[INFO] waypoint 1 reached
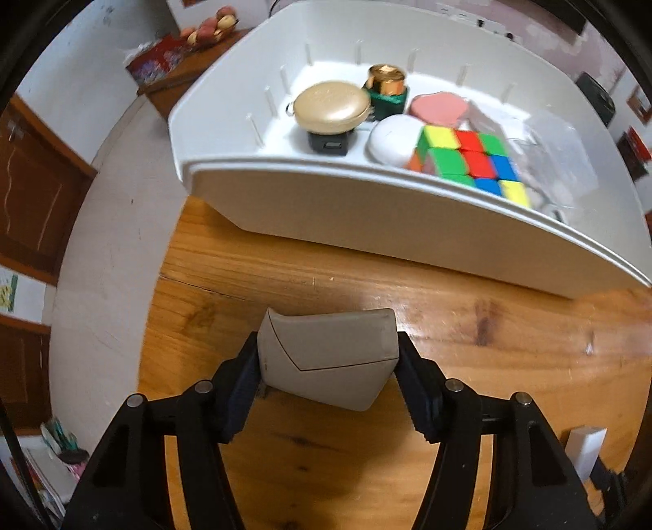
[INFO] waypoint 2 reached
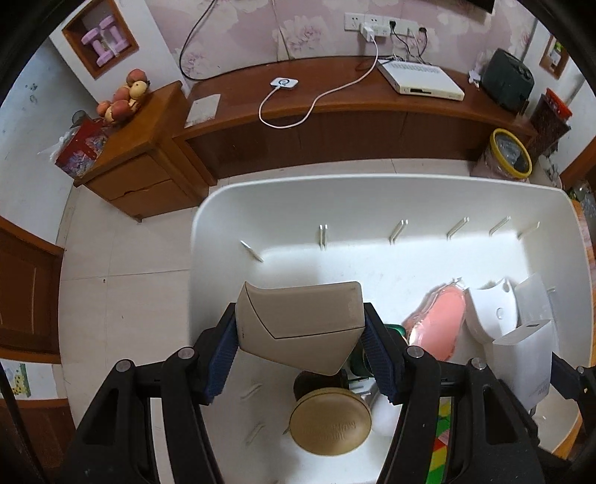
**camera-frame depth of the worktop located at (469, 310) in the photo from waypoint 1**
13.3 centimeters

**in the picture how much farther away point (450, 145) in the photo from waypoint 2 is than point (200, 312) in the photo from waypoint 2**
69.2 centimeters

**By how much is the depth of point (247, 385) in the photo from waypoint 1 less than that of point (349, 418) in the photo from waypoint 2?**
2.4 centimeters

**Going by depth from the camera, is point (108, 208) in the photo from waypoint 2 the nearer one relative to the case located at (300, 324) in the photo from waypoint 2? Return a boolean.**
false

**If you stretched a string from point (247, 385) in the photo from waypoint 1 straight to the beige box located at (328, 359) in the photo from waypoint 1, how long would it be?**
3.3 centimeters

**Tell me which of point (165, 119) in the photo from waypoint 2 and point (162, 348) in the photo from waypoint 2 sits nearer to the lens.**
point (165, 119) in the photo from waypoint 2

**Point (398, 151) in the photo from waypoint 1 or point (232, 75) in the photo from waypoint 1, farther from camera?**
point (398, 151) in the photo from waypoint 1

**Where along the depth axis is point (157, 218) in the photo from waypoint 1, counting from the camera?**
91.8 centimeters

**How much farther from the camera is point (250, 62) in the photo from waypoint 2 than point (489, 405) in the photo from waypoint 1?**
66.1 centimeters

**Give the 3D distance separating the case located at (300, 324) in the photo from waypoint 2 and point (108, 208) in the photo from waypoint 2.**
152.8 centimeters

